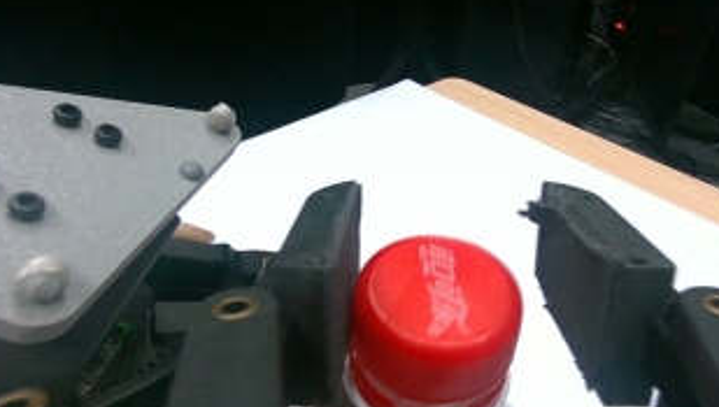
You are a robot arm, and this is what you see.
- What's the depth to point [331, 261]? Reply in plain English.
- Point [331, 261] is at a depth of 0.073 meters.
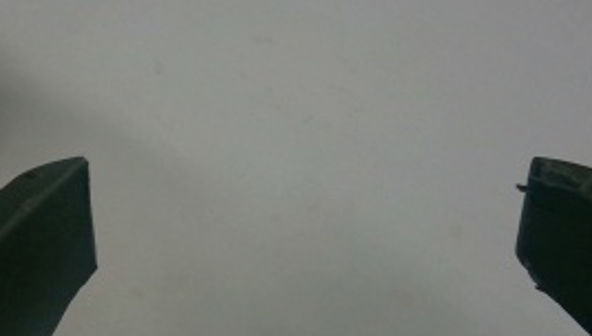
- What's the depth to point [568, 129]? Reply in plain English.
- Point [568, 129] is at a depth of 0.265 meters.
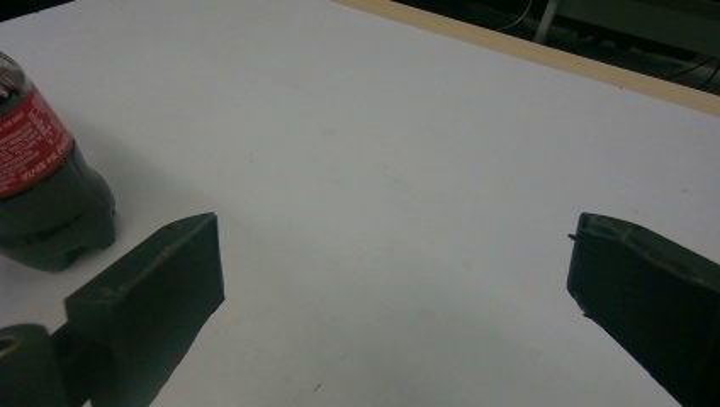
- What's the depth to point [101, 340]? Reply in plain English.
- Point [101, 340] is at a depth of 0.057 meters.
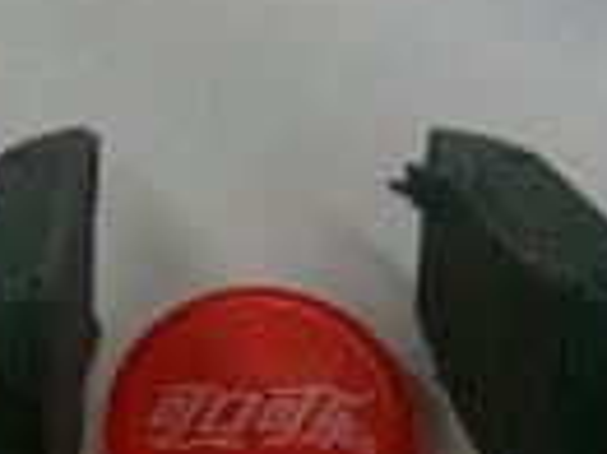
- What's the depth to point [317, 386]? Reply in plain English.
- Point [317, 386] is at a depth of 0.084 meters.
